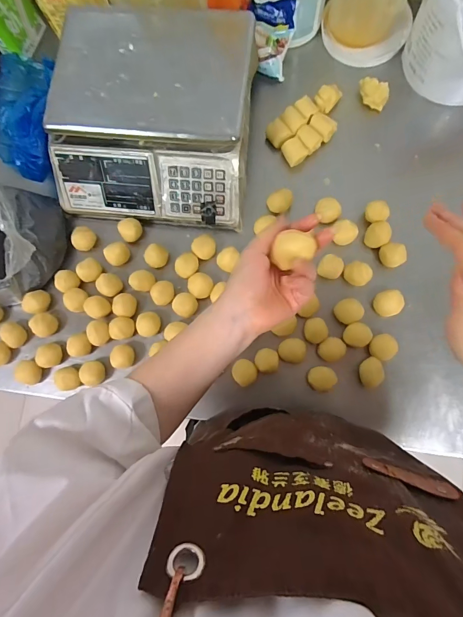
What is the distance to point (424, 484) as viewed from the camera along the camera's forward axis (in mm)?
254

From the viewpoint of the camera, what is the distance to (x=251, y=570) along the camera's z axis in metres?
0.179

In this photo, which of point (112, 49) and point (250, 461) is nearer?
point (250, 461)

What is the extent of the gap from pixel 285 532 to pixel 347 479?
0.236ft

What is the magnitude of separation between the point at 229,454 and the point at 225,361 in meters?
0.100

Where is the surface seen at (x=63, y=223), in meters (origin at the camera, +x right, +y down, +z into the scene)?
(-0.312, -0.157, 0.636)

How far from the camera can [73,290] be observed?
60.3 cm

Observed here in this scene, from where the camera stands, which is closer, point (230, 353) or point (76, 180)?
point (230, 353)

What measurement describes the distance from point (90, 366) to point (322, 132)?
0.586 m

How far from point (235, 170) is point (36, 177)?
1.193 ft

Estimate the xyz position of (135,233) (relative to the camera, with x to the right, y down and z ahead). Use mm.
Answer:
(-176, -136, 623)

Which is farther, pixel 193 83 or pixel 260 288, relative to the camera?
pixel 193 83

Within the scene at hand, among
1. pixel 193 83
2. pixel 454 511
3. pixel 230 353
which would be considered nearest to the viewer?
pixel 454 511

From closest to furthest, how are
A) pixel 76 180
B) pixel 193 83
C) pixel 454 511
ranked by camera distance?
pixel 454 511 → pixel 193 83 → pixel 76 180

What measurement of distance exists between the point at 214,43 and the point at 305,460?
62.3 cm

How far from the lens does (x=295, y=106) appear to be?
626 mm

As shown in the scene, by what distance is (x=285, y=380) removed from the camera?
59.5 cm

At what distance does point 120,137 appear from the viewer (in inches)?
22.02

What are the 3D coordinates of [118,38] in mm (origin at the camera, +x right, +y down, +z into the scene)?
(-183, -438, 563)

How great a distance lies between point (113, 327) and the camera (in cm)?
58.9

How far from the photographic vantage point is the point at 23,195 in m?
0.630

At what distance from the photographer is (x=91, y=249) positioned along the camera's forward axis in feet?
2.107

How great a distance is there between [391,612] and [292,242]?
0.282 m
